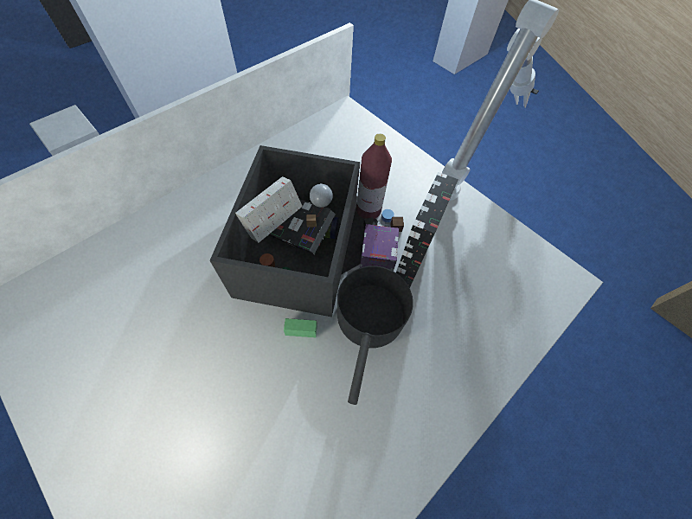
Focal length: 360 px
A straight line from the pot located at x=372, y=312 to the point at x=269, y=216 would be 0.40 m long.
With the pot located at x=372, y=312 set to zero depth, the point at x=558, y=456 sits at 0.59 m.
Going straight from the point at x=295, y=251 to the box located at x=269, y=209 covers 0.21 m.
